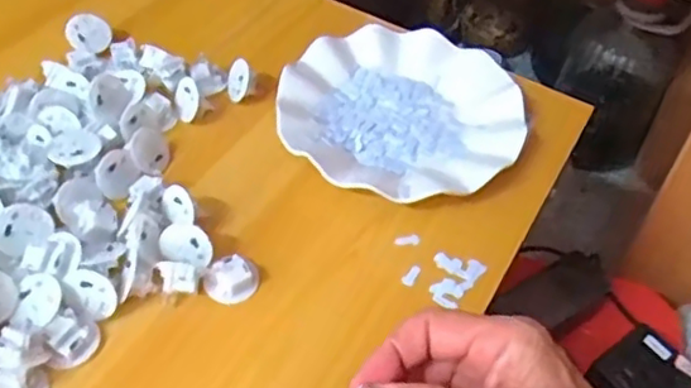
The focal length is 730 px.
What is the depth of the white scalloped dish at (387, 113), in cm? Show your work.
Edge pixels: (276, 113), (527, 115)
Real size ≈ 19.2 cm
Size in pixels = √((527 - 276)² + (115 - 113)²) = 251 px
Depth = focal length · real size / size in pixels = 730 · 19.2 / 251 = 55.8 cm
